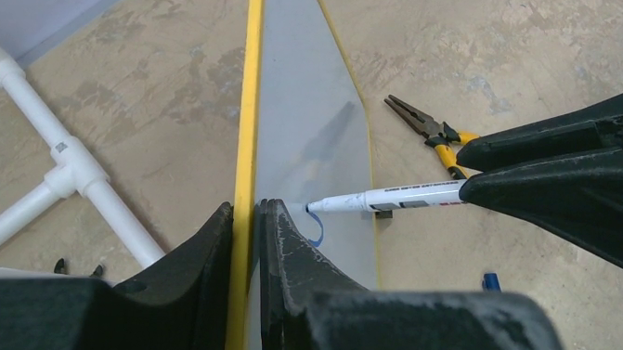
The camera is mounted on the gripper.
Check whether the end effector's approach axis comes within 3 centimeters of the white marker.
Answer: no
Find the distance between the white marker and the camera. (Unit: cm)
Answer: approx. 16.4 centimeters
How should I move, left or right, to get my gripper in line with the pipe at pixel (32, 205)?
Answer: left
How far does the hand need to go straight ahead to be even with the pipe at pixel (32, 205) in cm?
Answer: approx. 14.4 centimeters
